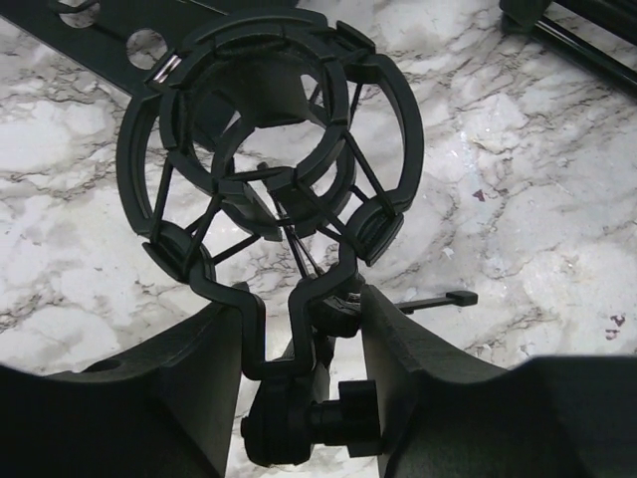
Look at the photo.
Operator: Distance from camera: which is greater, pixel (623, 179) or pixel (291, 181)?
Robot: Pixel (623, 179).
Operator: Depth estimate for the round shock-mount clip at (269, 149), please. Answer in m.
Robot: 0.288 metres.
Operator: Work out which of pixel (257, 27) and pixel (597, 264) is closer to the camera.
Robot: Pixel (257, 27).
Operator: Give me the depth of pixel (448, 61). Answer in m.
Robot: 0.274 metres.
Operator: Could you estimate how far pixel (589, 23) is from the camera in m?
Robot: 0.267 metres.
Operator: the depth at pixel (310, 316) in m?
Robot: 0.128 metres.
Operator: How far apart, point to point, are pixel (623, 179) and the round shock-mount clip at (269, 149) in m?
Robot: 0.254 metres.
